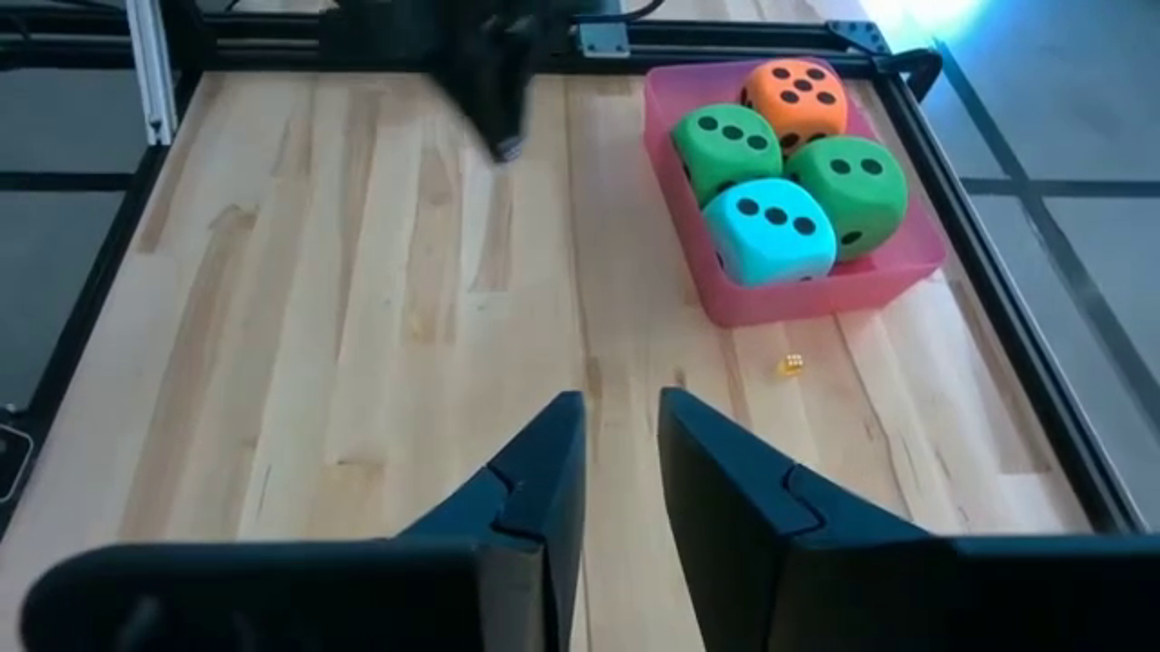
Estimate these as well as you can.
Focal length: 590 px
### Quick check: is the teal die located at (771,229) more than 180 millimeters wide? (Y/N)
N

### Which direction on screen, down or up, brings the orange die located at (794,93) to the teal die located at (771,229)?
down

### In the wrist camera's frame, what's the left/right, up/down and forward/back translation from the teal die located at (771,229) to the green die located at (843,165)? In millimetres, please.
72 to the right / 57 up / 41 forward

